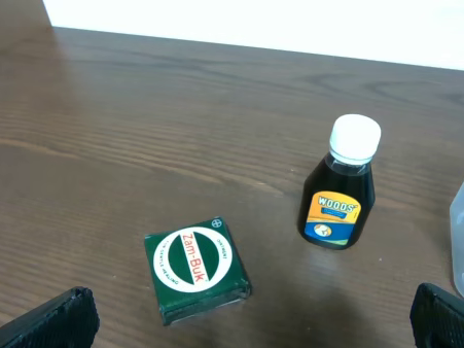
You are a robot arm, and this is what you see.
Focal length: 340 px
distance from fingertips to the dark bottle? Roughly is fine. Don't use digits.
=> sixteen centimetres
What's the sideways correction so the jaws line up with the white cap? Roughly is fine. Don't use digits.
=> right seven centimetres
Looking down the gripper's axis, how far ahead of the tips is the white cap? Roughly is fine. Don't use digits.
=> fourteen centimetres
